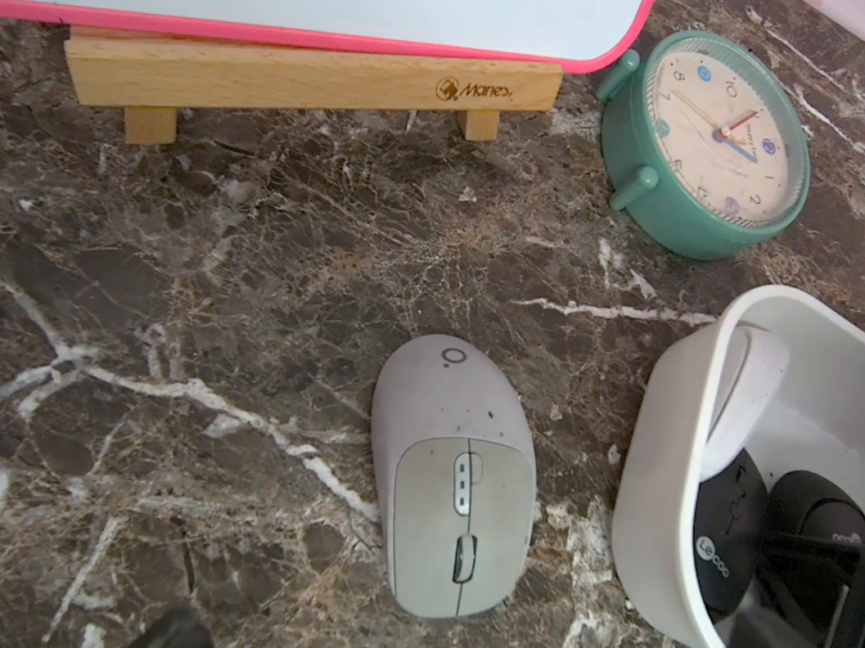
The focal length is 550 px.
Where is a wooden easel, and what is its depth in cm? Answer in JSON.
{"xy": [150, 74], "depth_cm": 18.9}
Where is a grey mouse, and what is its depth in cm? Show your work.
Position in the image: (450, 429)
Edges: (377, 484), (534, 465)
Span in the image = sqrt((534 - 377)^2 + (484 - 465)^2) = 158 px
Real span ≈ 6.2 cm
Depth = focal length * real span / span in the image = 550 * 6.2 / 158 = 21.6 cm
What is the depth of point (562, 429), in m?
0.272
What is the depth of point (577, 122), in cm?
32.5
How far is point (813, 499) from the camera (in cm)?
26.8
